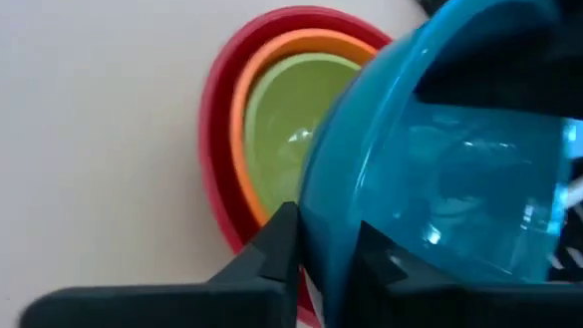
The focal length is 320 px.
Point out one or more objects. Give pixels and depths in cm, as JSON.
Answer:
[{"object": "olive green bowl", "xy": [286, 131], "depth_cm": 27.6}, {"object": "orange bowl", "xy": [280, 55], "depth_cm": 25.8}]

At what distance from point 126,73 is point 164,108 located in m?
0.046

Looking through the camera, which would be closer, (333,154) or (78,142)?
(333,154)

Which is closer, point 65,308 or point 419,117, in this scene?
point 65,308

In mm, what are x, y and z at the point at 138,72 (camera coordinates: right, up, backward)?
(-146, 87, -301)

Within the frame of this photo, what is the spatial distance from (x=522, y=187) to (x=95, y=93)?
31.9 centimetres

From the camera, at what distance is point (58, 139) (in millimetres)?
250

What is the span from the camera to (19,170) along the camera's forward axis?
9.07 inches

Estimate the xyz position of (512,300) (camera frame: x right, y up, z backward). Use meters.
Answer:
(0.024, -0.015, -0.035)

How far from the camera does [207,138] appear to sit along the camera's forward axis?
0.636 feet

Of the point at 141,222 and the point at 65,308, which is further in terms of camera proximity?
the point at 141,222

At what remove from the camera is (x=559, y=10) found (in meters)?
0.125

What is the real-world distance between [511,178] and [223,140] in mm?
164

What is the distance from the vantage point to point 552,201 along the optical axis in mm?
170

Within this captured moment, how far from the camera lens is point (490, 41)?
129mm

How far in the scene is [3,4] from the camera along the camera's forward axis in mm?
257

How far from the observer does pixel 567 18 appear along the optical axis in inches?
4.86

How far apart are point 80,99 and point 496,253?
12.54 inches
